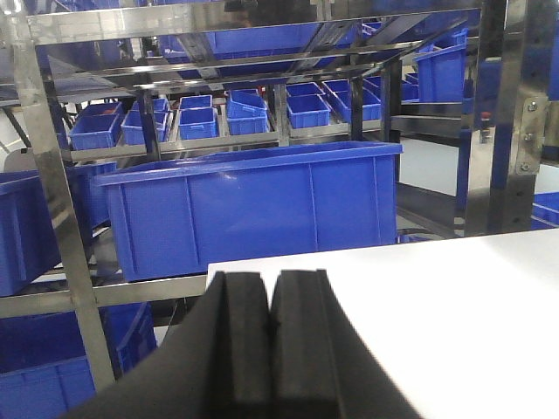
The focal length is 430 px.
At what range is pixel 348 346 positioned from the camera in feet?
0.276

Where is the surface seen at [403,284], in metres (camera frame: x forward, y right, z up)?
(0.511, 0.159, -0.109)

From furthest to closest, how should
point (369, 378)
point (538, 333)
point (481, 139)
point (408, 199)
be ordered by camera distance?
point (408, 199)
point (481, 139)
point (538, 333)
point (369, 378)

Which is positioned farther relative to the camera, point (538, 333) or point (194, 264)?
point (194, 264)

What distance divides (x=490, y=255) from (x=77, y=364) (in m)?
0.824

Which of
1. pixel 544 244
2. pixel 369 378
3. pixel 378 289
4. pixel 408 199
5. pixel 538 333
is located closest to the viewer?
pixel 369 378

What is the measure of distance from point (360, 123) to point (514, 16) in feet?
2.524

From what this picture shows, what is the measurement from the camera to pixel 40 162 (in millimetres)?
620

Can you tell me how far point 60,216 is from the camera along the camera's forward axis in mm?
643

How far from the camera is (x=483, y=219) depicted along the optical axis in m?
0.702

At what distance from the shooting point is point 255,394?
7.8cm

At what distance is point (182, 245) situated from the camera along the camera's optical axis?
0.662m

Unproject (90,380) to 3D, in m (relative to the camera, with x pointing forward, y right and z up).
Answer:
(0.929, -0.382, -0.402)

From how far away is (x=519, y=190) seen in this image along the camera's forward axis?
723mm

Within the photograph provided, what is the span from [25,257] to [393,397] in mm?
742

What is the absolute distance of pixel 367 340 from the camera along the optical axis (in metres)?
0.413

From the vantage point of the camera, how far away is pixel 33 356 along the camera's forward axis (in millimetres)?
1189

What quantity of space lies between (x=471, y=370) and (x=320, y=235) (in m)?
0.328

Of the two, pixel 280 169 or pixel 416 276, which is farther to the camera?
pixel 280 169

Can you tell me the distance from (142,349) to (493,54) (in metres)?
0.918

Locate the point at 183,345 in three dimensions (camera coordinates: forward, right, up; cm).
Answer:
(8.4, -1.7, -3.0)

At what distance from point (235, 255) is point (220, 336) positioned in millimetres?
589

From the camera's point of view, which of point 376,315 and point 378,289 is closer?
point 376,315
